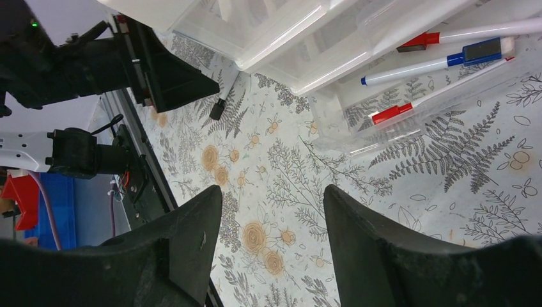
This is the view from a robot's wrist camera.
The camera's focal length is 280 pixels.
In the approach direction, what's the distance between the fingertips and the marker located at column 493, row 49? 105 mm
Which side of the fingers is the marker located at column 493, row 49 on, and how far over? 160 mm right
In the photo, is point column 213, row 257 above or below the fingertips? below
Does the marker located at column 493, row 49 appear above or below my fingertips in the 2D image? above
